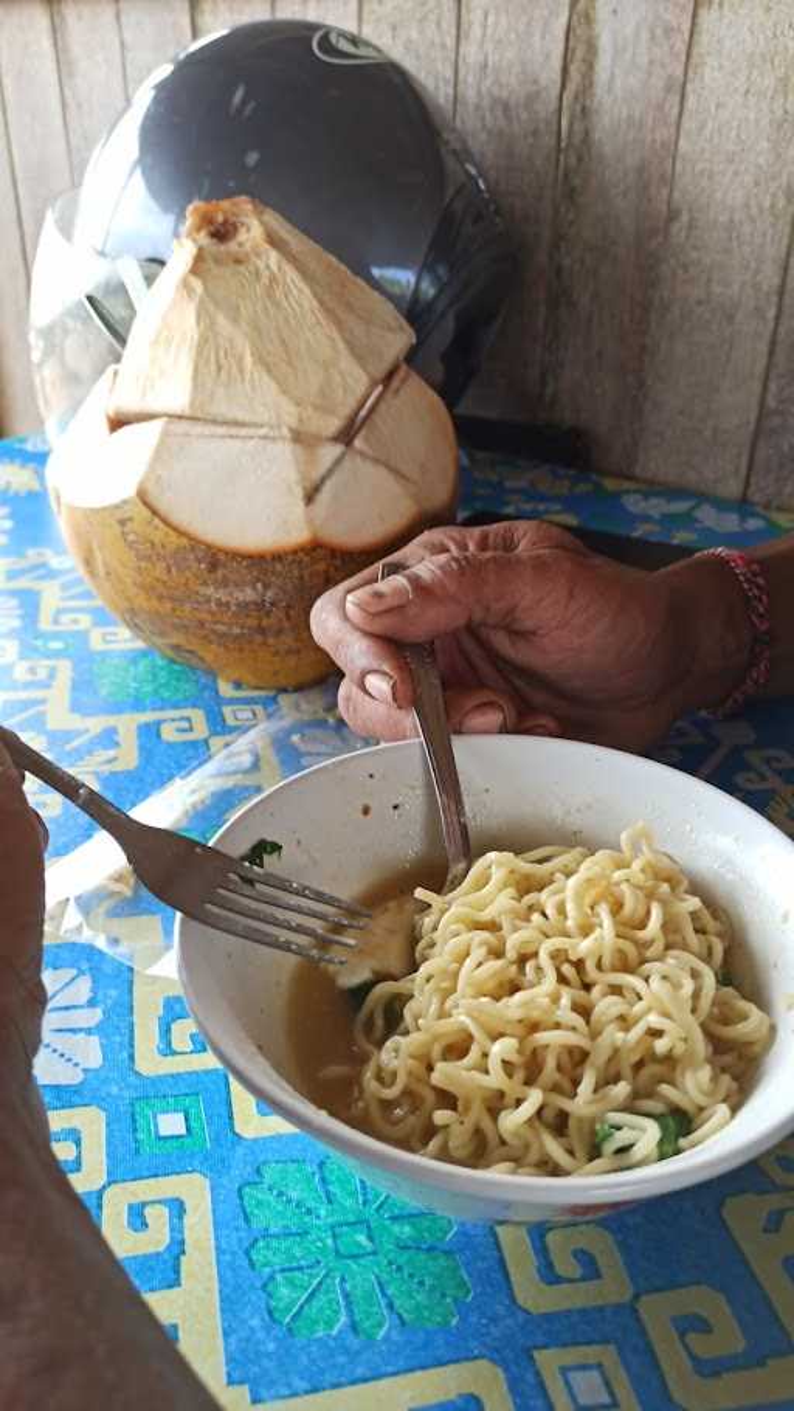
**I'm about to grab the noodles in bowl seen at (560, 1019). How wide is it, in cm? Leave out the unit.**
11.4

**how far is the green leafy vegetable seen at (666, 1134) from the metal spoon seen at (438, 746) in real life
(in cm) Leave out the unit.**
15.6

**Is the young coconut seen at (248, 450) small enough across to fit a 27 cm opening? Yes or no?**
Yes

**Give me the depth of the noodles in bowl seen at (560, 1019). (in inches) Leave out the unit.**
20.7

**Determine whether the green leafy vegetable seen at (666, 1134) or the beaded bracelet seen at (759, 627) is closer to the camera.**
green leafy vegetable

